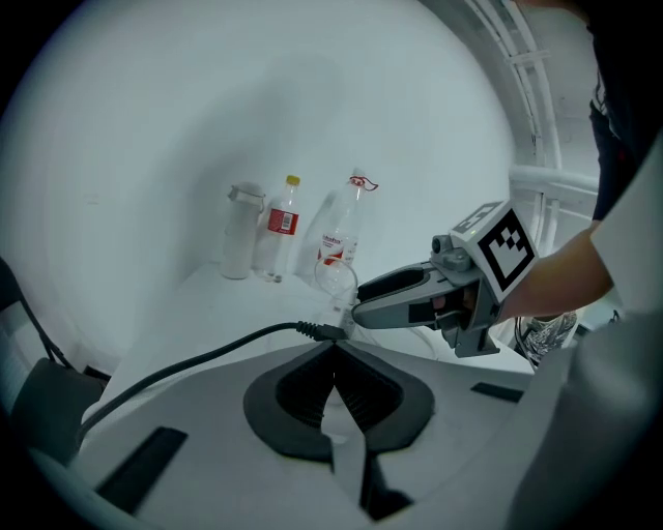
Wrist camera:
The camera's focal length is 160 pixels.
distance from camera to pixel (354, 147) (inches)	13.6
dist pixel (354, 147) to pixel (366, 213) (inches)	7.1
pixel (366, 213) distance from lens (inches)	16.4
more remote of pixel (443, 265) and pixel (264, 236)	pixel (264, 236)
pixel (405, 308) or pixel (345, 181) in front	pixel (405, 308)
